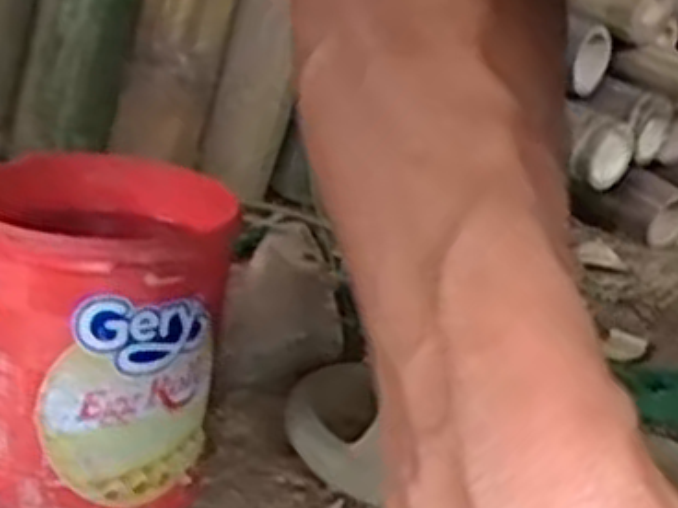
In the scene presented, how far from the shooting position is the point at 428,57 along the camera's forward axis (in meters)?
0.290

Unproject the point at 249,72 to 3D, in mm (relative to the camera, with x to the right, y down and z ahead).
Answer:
(-70, -142, 983)

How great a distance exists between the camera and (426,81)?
288mm

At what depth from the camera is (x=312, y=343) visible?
0.758 meters

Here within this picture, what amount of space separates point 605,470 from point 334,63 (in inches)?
5.08

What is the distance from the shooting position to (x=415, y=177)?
0.271 m

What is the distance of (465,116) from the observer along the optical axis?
28.0cm

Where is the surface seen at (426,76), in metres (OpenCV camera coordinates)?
(0.020, -0.041, 0.289)

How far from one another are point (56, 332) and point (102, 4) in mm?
398

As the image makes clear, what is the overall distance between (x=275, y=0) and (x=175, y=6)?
0.084 m

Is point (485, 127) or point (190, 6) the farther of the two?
point (190, 6)

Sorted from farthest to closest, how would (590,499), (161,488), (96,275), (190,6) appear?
1. (190,6)
2. (161,488)
3. (96,275)
4. (590,499)

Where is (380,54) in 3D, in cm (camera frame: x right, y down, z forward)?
(1.0, -4.8, 30.1)

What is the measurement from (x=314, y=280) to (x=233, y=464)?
0.146 m

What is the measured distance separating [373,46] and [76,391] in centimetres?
32.1

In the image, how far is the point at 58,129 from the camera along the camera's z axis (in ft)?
3.120

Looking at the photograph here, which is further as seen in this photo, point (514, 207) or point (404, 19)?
point (404, 19)

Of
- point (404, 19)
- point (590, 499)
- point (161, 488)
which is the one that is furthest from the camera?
point (161, 488)

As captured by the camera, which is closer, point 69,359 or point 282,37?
point 69,359

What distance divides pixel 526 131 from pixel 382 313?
52mm

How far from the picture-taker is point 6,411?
0.589m

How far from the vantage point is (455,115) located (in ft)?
0.918

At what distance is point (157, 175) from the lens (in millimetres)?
682
